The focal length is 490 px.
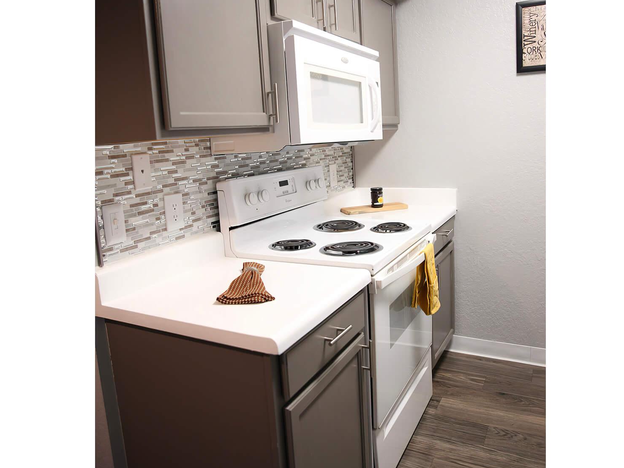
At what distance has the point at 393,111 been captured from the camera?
275 centimetres

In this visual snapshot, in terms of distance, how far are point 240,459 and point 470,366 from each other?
1817 millimetres

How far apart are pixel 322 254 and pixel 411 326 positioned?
1.87ft

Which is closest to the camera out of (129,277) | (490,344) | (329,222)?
(129,277)

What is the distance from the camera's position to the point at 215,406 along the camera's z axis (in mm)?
1313

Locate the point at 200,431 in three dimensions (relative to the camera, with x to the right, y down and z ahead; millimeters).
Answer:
(-299, 526, 1356)

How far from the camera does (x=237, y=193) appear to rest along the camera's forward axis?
1940mm

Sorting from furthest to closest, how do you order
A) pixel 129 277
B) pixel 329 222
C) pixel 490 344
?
pixel 490 344 → pixel 329 222 → pixel 129 277

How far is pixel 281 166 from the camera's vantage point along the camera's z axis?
2.35 m

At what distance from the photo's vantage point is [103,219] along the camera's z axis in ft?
4.84

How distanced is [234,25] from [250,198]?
0.72m

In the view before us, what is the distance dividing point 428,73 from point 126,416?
226 centimetres

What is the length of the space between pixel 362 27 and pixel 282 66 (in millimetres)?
876

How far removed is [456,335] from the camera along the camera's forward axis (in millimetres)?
2934

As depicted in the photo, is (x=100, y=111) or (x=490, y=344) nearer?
(x=100, y=111)

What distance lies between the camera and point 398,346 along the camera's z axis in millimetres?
1939

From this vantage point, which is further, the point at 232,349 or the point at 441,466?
the point at 441,466

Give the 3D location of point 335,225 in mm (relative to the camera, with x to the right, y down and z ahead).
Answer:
(110, -39, 2289)

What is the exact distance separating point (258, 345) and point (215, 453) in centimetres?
38

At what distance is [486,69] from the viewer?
8.48 feet

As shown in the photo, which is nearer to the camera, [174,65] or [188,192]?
[174,65]

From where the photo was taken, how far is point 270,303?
138 cm

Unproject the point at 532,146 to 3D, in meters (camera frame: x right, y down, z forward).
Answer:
(1.16, -0.46, 2.55)
